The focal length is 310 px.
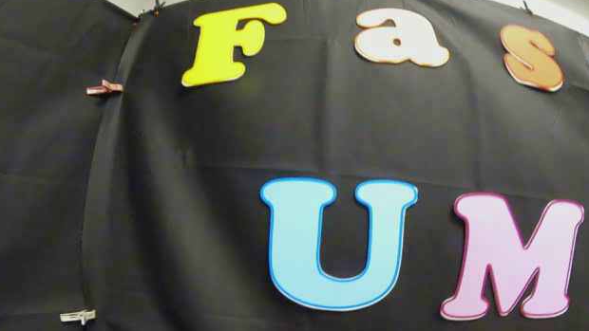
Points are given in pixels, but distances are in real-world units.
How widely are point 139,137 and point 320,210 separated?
538 millimetres

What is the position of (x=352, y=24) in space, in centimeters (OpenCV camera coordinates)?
(16.3, -44.5, 73.9)

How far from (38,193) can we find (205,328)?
1.883 ft

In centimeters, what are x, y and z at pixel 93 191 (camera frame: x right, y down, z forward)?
(-55.5, 5.5, 71.2)

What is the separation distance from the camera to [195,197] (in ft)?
2.278

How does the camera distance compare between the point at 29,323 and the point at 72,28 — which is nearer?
the point at 29,323

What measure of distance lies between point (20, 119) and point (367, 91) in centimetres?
83.6

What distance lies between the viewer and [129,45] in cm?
87.4

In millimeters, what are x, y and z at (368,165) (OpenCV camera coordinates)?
(156, -4, 634)

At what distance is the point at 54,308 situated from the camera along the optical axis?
512mm

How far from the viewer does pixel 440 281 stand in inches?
21.27

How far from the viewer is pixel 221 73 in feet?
2.523

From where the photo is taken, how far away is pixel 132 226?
70.4 centimetres

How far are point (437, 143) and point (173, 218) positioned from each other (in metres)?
0.645

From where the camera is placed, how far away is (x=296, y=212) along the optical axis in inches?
25.00

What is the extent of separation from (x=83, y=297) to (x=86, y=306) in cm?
3.3

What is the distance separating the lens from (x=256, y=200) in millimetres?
663

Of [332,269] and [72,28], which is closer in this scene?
[332,269]

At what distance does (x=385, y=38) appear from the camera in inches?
27.99

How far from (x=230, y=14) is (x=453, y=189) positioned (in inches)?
32.07
